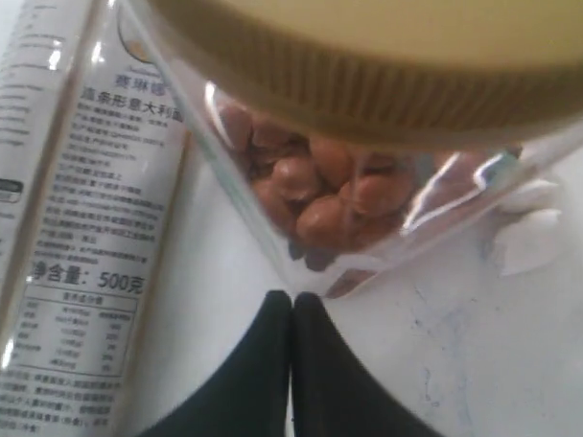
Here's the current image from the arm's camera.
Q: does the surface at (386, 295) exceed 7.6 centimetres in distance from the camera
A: Yes
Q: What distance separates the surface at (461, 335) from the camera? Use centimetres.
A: 17.5
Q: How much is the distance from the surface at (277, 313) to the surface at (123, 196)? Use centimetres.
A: 9.1
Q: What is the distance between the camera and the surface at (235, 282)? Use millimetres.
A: 183
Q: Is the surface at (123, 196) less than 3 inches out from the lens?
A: No
